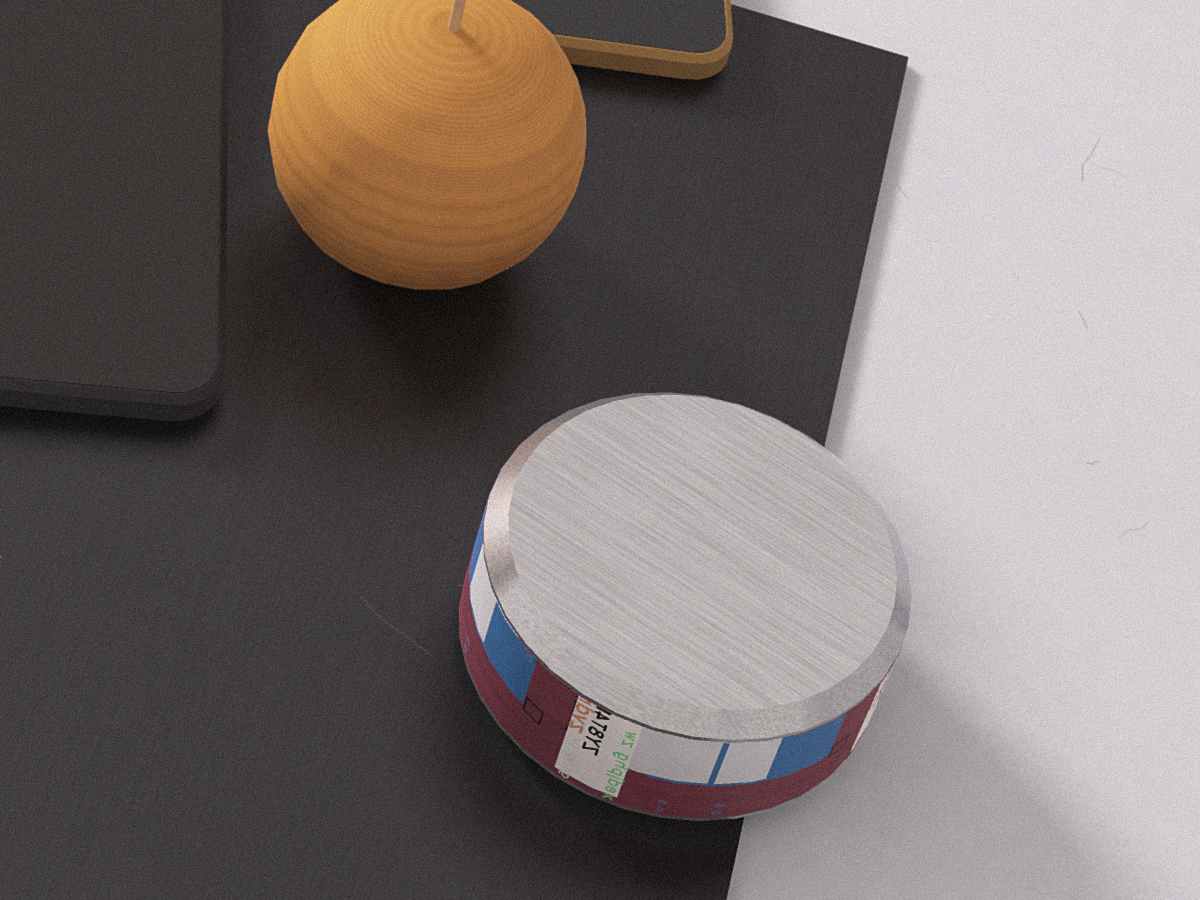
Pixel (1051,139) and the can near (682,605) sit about 21.1 centimeters from each other.
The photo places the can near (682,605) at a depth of 70.6 centimeters.
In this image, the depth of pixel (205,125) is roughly 79.9 centimeters.
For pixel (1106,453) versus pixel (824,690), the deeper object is pixel (1106,453).
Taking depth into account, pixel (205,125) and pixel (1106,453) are 20.7 centimeters apart.
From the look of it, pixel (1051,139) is 86.8 centimeters from the camera.
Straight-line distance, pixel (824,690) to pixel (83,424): 16.3 centimeters.
